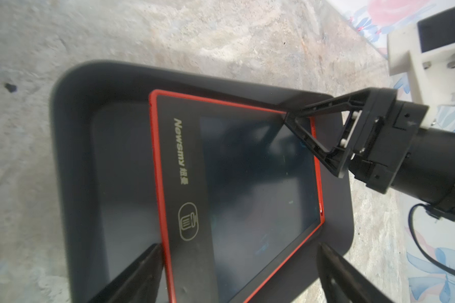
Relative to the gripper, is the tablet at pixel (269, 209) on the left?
no
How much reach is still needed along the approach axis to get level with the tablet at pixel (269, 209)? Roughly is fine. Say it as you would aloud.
eight centimetres
